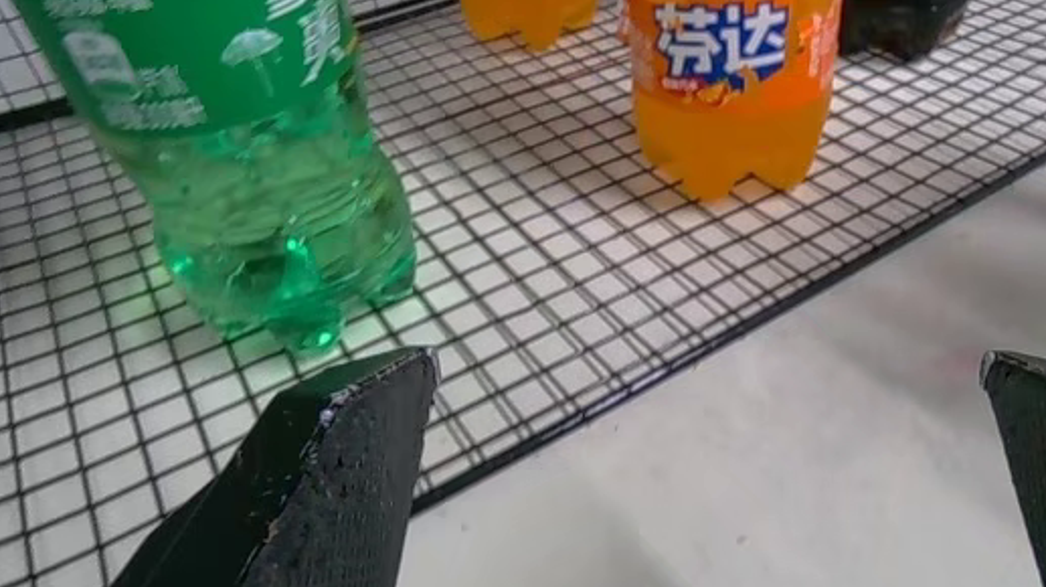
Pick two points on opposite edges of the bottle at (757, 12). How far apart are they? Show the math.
Physical size ≈ 6.0 cm
Opposite edges: (626, 12), (840, 12)
Apparent size = 840 - 626 = 214 px
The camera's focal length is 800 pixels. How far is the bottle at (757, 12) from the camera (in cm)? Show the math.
Depth = focal length × physical size / apparent size = 800 × 6.0 / 214 = 22.4 cm
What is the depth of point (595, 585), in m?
0.156
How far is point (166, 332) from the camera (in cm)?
22.1
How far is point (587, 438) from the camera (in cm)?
18.4
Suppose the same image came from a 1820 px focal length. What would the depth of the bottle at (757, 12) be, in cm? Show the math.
Depth = focal length × physical size / apparent size = 1820 × 6.0 / 214 = 51.0 cm
